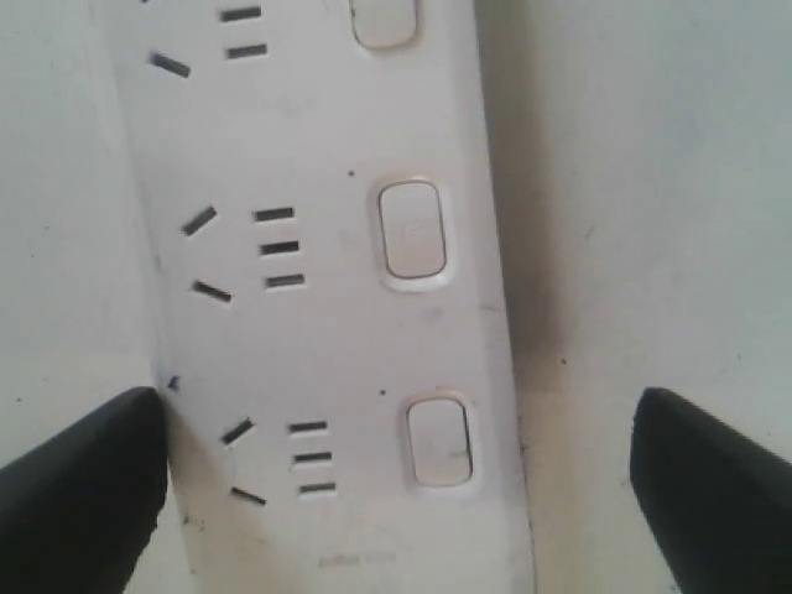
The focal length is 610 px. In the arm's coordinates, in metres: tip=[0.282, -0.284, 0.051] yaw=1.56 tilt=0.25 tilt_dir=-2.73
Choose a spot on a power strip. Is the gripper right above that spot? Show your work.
Power strip: pixel (306, 135)
Where the gripper would land: (402, 432)
Offset right in the image: about -0.016 m
Offset up in the image: about 0.057 m
Image right, in the arm's axes = (cos(yaw), sin(yaw)) = (cos(1.56), sin(1.56)) = (0.011, 1.000)
Image up, in the arm's axes = (-sin(yaw), cos(yaw)) = (-1.000, 0.011)
Move = offset right * image right + offset up * image up = -0.016 * (0.011, 1.000) + 0.057 * (-1.000, 0.011) = (-0.057, -0.015) m
Target = tip + move = (0.282, -0.284) + (-0.057, -0.015) = (0.225, -0.299) m
Distance to move = sqrt((-0.057)^2 + (-0.015)^2) = 0.059 m
Lined up (within 0.02 m)? 0.059 >= 0.02, so no
